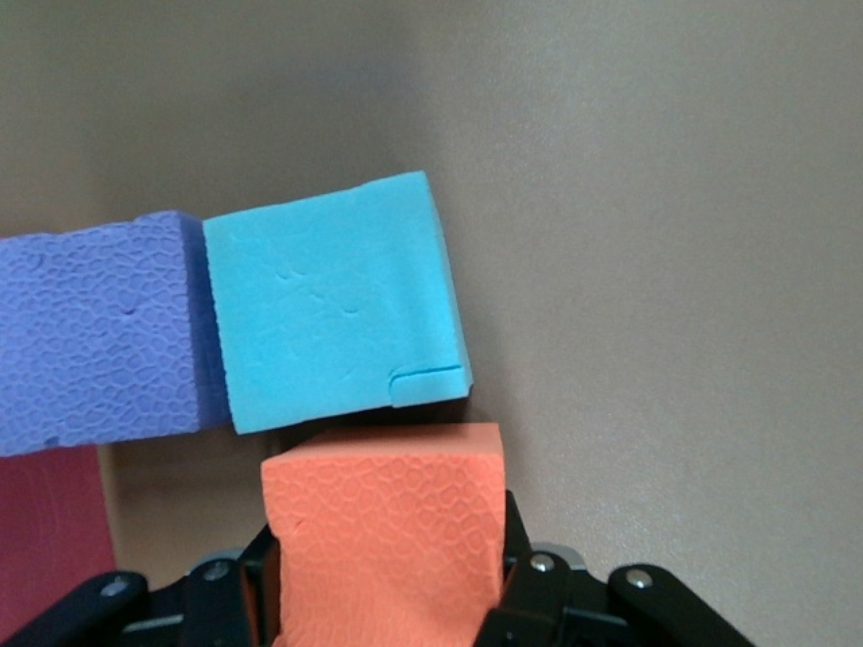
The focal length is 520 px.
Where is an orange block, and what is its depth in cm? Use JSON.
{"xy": [384, 515], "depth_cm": 11.9}
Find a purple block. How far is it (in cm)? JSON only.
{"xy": [112, 356], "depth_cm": 13.7}
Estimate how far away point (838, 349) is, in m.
0.179
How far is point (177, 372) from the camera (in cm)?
13.5
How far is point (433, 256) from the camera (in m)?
0.133
